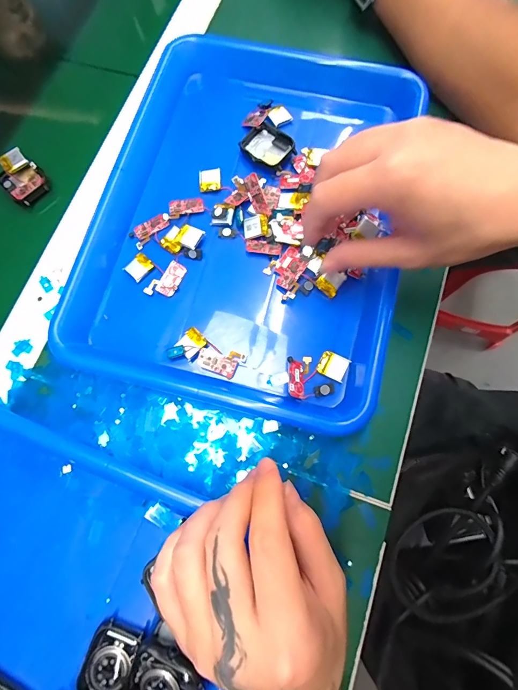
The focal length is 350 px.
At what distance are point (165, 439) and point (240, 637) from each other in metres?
0.144

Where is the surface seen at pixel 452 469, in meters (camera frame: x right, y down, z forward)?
(0.212, 0.136, 0.379)

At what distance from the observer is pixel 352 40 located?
371 mm

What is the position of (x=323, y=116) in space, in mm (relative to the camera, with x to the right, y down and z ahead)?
(67, -238, 361)

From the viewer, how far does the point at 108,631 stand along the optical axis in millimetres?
229

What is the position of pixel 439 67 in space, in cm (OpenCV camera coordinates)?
(16.3, -25.0, 31.3)

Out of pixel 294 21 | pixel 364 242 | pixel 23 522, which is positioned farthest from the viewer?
pixel 294 21

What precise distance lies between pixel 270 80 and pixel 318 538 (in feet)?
1.323

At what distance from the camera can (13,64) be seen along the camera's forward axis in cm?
96.9

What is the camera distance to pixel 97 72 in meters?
1.064

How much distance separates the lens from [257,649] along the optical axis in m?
0.143

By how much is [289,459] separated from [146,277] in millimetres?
189

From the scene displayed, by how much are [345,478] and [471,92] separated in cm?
34.4

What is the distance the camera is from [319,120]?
0.366 metres

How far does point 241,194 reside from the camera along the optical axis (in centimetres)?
30.3

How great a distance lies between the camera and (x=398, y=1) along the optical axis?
0.321 m

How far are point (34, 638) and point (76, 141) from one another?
912 millimetres

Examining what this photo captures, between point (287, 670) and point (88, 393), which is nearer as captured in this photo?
point (287, 670)

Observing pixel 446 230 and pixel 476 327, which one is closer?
pixel 446 230

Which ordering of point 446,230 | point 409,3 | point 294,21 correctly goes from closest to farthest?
point 446,230
point 409,3
point 294,21

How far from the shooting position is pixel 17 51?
3.078ft

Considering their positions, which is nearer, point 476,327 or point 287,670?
point 287,670

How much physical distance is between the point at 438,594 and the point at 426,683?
0.097 meters
